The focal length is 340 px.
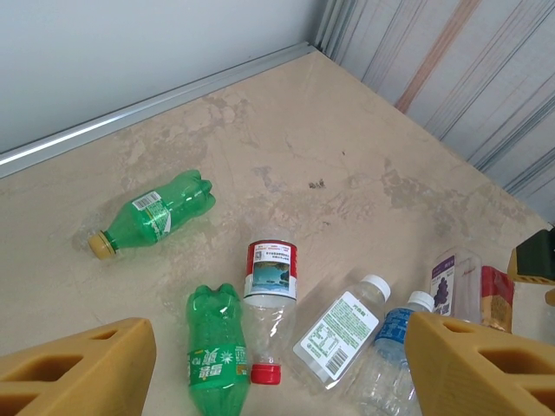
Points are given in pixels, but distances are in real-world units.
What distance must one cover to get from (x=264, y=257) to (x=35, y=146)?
37.9 cm

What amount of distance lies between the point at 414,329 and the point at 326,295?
378 mm

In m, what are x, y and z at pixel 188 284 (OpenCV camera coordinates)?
(-0.106, 0.098, 0.421)

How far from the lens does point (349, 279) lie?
0.475 meters

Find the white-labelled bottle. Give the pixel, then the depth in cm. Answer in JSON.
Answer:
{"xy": [336, 334], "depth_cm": 38.6}

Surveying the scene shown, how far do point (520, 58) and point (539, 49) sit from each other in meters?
0.028

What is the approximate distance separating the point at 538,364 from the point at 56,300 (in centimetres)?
43.7

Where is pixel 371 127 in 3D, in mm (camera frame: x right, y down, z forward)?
(197, -157, 681)

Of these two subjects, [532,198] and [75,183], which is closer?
[75,183]

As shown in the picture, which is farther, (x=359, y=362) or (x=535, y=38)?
(x=535, y=38)

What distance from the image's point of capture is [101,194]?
1.525 ft

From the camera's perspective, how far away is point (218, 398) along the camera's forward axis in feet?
1.029

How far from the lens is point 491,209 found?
623 millimetres

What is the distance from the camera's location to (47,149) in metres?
0.487

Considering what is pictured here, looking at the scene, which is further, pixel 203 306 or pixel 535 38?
pixel 535 38

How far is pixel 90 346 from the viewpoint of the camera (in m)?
0.074

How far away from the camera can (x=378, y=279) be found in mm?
437

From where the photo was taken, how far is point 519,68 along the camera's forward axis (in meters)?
0.609
